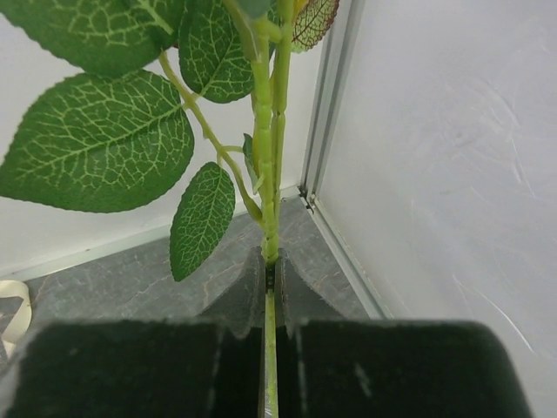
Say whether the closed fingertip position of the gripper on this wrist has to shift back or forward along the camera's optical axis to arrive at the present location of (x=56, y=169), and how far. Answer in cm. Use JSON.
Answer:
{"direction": "back", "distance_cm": 7.7}

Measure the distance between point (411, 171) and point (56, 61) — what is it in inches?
15.64

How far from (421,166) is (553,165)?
138 mm

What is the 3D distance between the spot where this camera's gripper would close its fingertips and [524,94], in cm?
24.7

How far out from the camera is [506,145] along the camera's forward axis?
28.3cm

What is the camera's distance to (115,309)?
0.483m

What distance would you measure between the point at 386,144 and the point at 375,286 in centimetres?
24.3

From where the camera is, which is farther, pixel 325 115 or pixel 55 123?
pixel 325 115

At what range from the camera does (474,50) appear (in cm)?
28.4

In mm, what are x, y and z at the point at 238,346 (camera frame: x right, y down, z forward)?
(-5, 17, 42)

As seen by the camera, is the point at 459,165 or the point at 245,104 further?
the point at 245,104

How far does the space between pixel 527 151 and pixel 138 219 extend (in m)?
0.511

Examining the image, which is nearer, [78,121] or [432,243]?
[78,121]

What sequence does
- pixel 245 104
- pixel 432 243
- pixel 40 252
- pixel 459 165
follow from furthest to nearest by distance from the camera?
pixel 40 252, pixel 245 104, pixel 432 243, pixel 459 165

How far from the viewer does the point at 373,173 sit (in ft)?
1.556

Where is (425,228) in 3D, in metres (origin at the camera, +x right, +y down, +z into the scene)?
(0.179, 0.023, 0.409)

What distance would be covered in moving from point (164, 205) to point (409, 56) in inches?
16.04

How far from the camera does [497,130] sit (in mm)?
287

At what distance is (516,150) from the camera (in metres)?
0.276

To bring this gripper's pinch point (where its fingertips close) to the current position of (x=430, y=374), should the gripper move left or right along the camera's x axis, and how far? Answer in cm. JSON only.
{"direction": "right", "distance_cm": 1.6}

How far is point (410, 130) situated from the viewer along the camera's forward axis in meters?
0.384

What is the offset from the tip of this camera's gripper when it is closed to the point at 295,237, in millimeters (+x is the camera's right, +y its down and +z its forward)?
(33, 25, 423)

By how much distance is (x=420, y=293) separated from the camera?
0.452m

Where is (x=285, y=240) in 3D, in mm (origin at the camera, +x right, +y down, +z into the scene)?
(14, 51, 567)

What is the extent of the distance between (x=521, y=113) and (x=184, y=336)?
12.53 inches

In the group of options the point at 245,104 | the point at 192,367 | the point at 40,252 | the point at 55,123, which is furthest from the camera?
the point at 40,252

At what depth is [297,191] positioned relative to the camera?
646 millimetres
